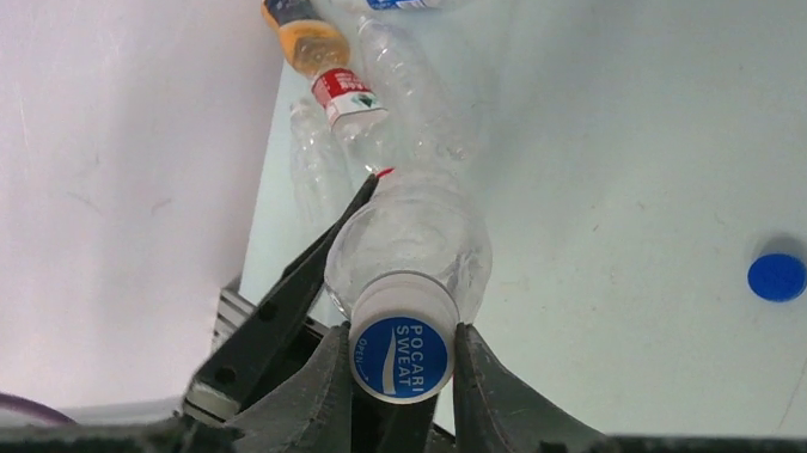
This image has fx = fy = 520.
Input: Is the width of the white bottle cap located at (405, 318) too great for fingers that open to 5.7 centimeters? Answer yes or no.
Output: no
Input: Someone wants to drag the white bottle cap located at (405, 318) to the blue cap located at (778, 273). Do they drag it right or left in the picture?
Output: right
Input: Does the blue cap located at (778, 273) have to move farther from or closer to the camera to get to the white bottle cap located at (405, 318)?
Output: closer
